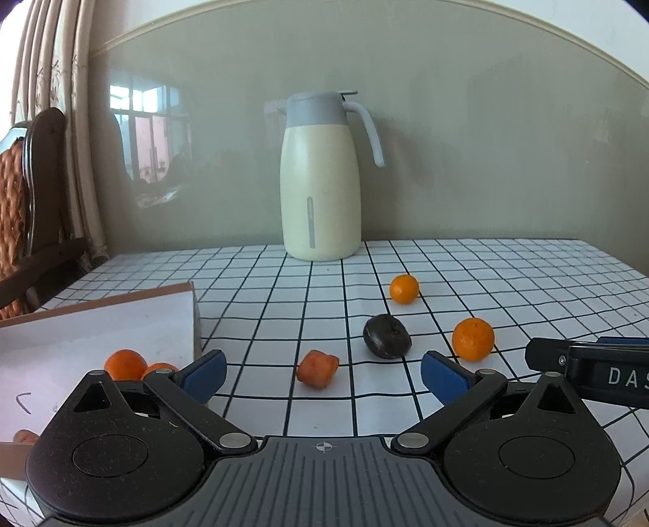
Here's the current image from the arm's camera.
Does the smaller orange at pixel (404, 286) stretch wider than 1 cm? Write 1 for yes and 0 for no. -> 1
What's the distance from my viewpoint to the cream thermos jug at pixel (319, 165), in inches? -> Roughly 17.0 in.
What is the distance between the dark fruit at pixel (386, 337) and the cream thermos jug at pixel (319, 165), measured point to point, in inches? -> Roughly 11.5 in.
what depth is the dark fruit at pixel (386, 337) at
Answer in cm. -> Roughly 24.8 cm.
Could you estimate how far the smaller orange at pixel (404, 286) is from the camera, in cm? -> Roughly 33.6 cm.
